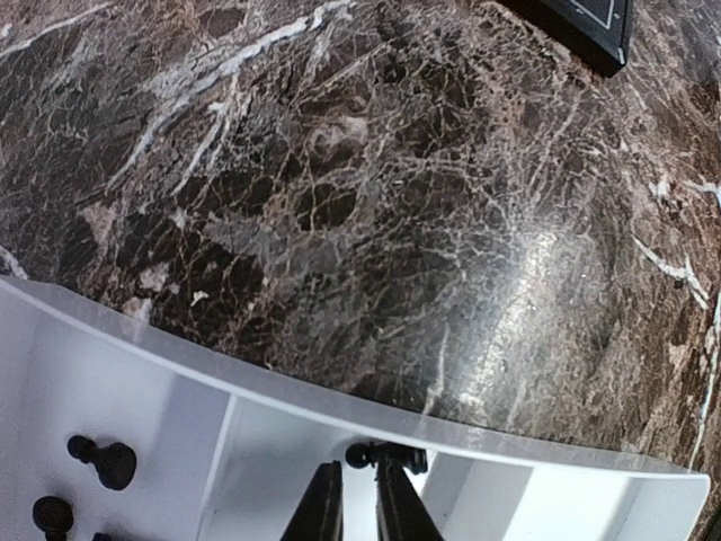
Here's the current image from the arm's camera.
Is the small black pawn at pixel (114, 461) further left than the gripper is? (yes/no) yes
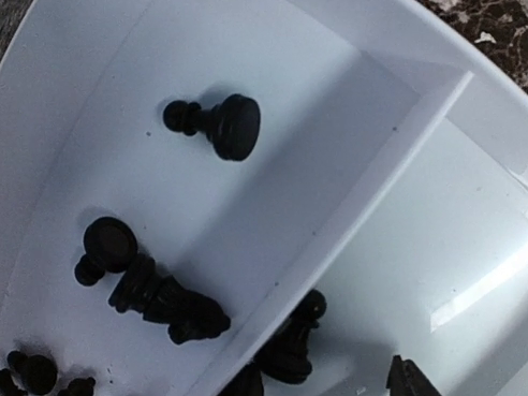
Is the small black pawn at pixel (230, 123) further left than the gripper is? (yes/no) yes
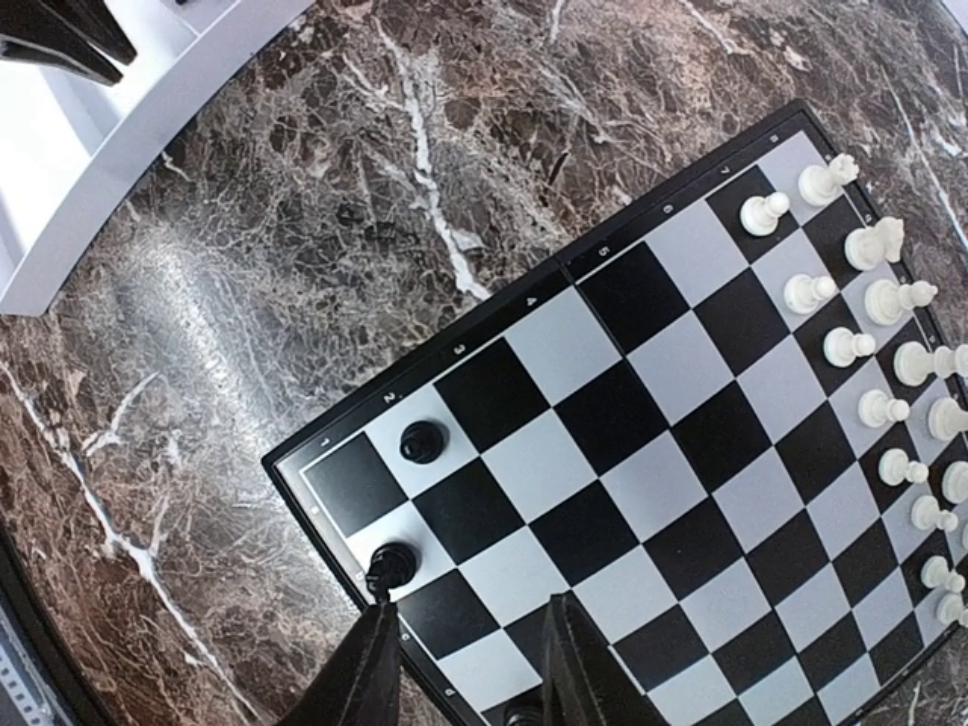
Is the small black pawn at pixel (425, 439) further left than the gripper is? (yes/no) yes
